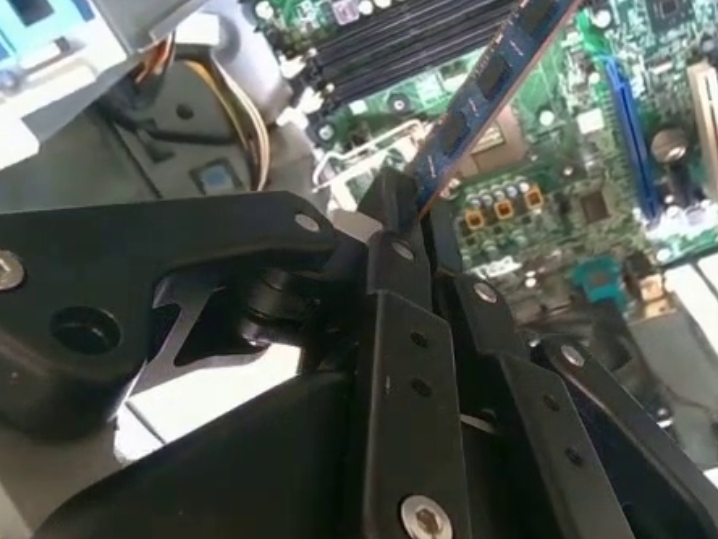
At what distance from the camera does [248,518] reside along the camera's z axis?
0.064 meters

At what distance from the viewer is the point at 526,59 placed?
0.134 m

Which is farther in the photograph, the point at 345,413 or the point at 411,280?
the point at 411,280

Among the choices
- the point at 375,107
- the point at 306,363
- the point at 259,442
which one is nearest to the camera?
the point at 259,442

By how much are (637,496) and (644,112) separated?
0.982 feet

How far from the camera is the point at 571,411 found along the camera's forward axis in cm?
9.1

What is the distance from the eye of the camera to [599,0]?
31.1 centimetres

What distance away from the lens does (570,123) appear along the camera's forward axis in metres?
0.349

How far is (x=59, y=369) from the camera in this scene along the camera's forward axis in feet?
0.214

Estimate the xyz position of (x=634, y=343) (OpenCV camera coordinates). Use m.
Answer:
(0.139, 0.037, 0.319)

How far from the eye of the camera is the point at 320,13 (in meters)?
0.320

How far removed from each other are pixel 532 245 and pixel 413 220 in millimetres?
272

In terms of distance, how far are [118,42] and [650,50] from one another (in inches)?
10.52

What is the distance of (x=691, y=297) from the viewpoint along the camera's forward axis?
1.215 ft

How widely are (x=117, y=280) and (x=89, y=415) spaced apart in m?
0.017

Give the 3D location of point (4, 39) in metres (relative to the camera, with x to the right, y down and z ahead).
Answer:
(-0.101, -0.066, 0.181)

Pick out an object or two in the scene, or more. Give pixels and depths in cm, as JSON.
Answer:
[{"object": "ram", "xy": [531, 28], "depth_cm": 13.6}, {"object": "green motherboard", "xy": [675, 18], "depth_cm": 31.4}]

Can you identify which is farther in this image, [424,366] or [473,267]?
[473,267]
